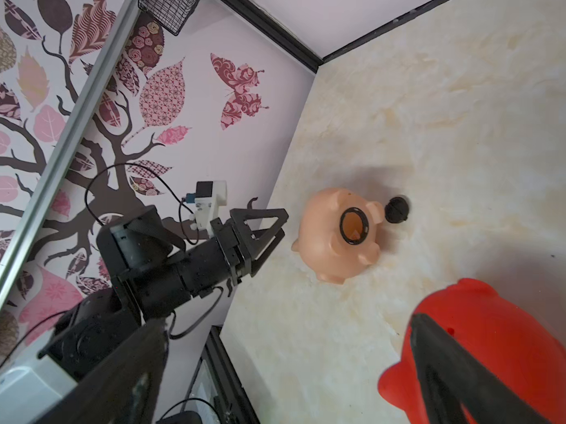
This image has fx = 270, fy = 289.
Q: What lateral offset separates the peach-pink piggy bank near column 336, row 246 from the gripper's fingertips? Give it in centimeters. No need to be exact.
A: From here, 6 centimeters to the right.
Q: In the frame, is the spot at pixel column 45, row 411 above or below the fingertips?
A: The spot at pixel column 45, row 411 appears below the fingertips in the frame.
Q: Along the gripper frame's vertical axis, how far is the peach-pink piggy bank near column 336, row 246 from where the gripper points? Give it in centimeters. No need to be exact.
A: You'd move 13 centimeters down.
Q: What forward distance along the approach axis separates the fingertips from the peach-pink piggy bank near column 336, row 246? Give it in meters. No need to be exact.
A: Roughly 0.20 meters ahead of the tips.
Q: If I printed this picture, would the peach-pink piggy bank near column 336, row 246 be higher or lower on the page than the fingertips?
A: In the picture, the peach-pink piggy bank near column 336, row 246 appears higher than the fingertips.
